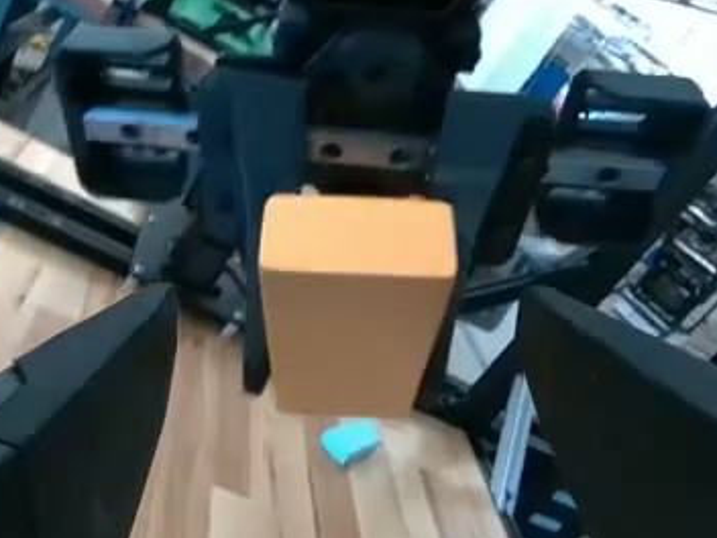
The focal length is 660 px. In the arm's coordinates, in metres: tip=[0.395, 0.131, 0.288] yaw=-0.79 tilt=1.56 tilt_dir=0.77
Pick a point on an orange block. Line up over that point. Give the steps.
Orange block: at (357, 251)
Where the gripper would land: (360, 318)
Error right in the picture ≈ -0.005 m
Error up in the picture ≈ 0.005 m
Picture right, in the arm's axes = (cos(yaw), sin(yaw)) = (cos(-0.79), sin(-0.79)) = (0.704, -0.710)
Picture up, in the arm's axes = (-sin(yaw), cos(yaw)) = (0.710, 0.704)
Move = error right * picture right + error up * picture up = -0.005 * (0.704, -0.710) + 0.005 * (0.710, 0.704) = (0.000, 0.007) m
New position = tip + move = (0.395, 0.131) + (0.000, 0.007) = (0.395, 0.138) m
Length of the move = sqrt(0.000^2 + 0.007^2) = 0.007 m
Lined up to begin with (within 0.02 m)? 0.007 < 0.02, so yes
